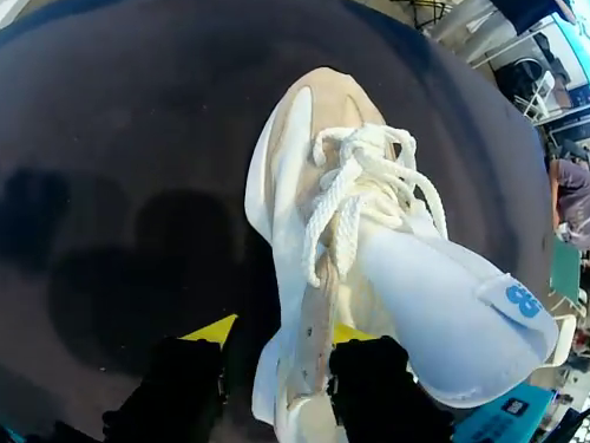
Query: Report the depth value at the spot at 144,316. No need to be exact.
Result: 0.15m or so.
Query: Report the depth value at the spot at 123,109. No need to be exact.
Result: 0.15m or so.
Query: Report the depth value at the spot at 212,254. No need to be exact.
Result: 0.17m or so.
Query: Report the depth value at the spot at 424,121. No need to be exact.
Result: 0.25m or so.
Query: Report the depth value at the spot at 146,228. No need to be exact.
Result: 0.16m or so.
